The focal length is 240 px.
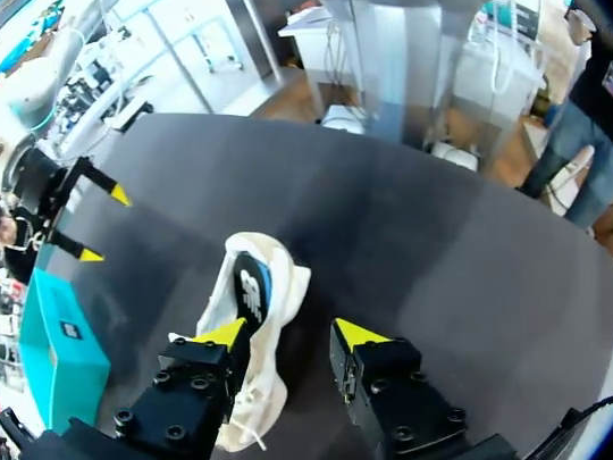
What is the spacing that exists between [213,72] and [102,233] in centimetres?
278.0

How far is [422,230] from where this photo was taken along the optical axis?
12.67 inches

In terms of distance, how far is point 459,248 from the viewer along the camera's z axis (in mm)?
298

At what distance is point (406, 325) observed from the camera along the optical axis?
274 millimetres

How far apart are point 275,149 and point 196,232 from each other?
218 mm

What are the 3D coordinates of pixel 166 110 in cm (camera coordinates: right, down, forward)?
(-153.8, -133.7, 210.2)

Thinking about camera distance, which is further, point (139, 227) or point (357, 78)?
point (357, 78)

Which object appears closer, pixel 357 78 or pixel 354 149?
pixel 354 149

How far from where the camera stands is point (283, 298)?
0.245 meters

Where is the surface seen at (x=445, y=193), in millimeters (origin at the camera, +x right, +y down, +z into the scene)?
(223, -57, 336)

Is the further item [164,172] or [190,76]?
[190,76]

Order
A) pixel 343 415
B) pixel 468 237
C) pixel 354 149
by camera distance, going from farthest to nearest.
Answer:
pixel 354 149
pixel 468 237
pixel 343 415

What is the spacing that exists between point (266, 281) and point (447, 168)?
343 millimetres

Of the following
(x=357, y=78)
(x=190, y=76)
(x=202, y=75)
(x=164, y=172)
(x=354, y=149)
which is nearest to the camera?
(x=354, y=149)

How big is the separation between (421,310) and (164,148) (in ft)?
2.311

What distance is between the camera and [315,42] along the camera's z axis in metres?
0.849

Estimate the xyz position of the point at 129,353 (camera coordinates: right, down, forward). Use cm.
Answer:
(-33.5, 24.1, 32.3)

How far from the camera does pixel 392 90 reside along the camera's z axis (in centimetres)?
55.1

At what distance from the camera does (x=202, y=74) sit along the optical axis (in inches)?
95.13

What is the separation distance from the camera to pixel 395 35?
15.44 inches

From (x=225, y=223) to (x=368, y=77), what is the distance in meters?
0.592

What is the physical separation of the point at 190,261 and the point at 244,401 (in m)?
0.256

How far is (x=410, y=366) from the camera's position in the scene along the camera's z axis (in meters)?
0.069
